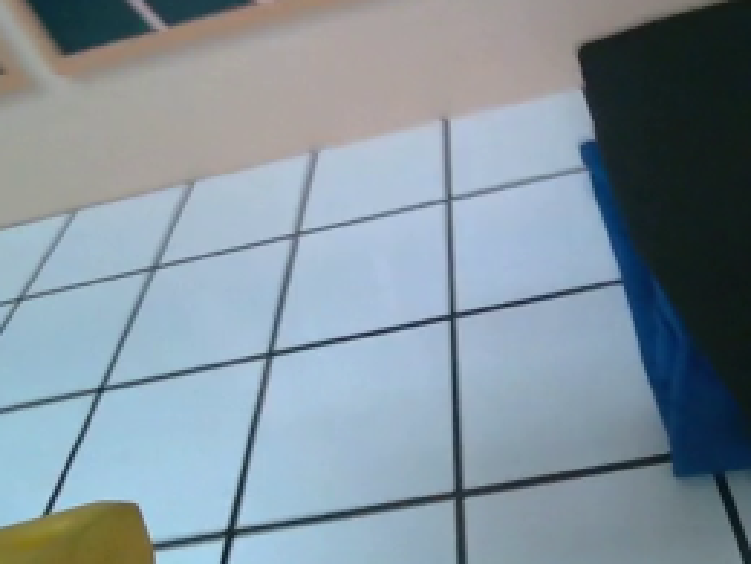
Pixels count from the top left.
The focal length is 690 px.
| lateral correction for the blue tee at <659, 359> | 73 millimeters to the right. |
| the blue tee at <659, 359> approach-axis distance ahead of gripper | 171 millimeters. |
